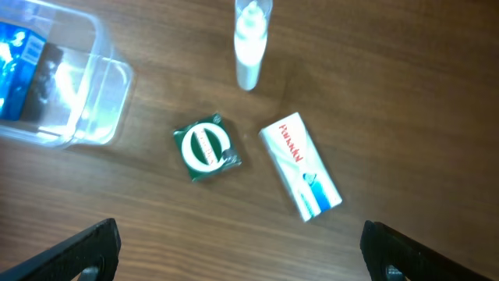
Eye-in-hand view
In the left-right direction, the blue box at column 21, row 43 is displaced from the claw by 268 millimeters left.
Only counting the approach direction, the blue box at column 21, row 43 is forward of the fingertip plane by 243 millimeters.
